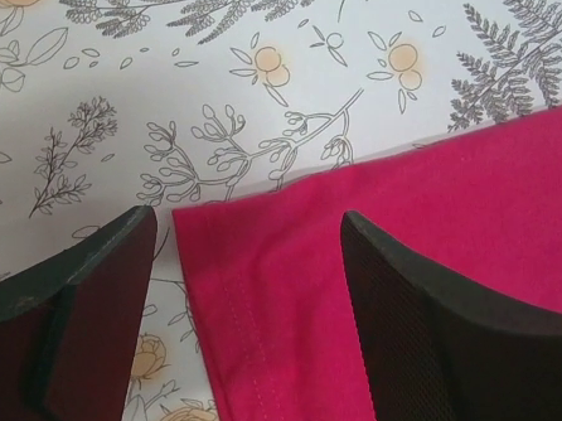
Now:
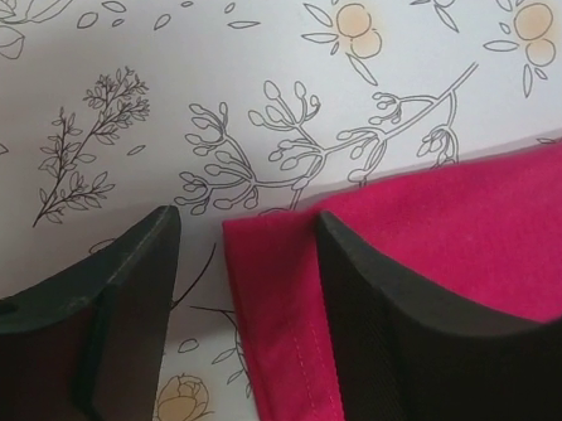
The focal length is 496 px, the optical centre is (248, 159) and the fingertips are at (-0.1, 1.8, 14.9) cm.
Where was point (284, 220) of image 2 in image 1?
[220, 209]
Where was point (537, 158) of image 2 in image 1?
[412, 159]
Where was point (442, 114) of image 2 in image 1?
[338, 127]
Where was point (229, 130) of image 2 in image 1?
[177, 141]
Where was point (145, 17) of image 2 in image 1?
[113, 59]
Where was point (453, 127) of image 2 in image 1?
[347, 137]
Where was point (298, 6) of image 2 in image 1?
[226, 50]
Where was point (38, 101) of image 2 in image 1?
[34, 122]
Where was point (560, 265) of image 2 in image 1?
[437, 243]
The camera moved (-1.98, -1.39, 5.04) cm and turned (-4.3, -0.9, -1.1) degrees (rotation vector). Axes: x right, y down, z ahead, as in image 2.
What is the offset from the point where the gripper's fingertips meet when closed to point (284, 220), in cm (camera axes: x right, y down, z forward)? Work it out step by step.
In image 1: (220, 209)
Lens distortion: small
With the camera's turn undone = (220, 209) rotated by (4.3, 0.9, 1.1) degrees = (227, 171)
Parallax in x = 227 - 284 = -57 px
Pixels from centre = 227 - 248 = -21 px
Depth = (focal length * move right - pixels from centre * move ahead) / parallax = (496 * (-1.98) - (-21) * 5.04) / (-57) = (-982.08 - (-105.84)) / (-57) = -876.24 / (-57) = 15.4 cm
Right of the camera = (x - centre x) * depth / focal length = (284 - 248) * 15.4 / 496 = 1.1 cm
Down from the camera = (y - centre y) * depth / focal length = (220 - 159) * 15.4 / 496 = 1.9 cm
Offset = (right, down, depth) - fingertips = (1.1, 1.9, 15.4) - (-0.1, 1.8, 14.9) = (1.2, 0.1, 0.5) cm
Between the fingers? yes
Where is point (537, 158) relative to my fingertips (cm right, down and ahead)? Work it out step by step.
In image 1: (412, 159)
Lens distortion: small
With the camera's turn undone = (412, 159) rotated by (4.3, 0.9, 1.1) degrees = (421, 125)
Parallax in x = 421 - 537 = -116 px
Pixels from centre = 421 - 248 = 173 px
Depth = (focal length * move right - pixels from centre * move ahead) / parallax = (496 * (-1.98) - 173 * 5.04) / (-116) = (-982.08 - 871.92) / (-116) = -1854 / (-116) = 16.0 cm
Right of the camera = (x - centre x) * depth / focal length = (537 - 248) * 16.0 / 496 = 9.3 cm
Down from the camera = (y - centre y) * depth / focal length = (158 - 159) * 16.0 / 496 = 0.0 cm
Offset = (right, down, depth) - fingertips = (9.3, 0.0, 16.0) - (-0.1, 1.8, 14.9) = (9.4, -1.8, 1.1) cm
Between the fingers? no
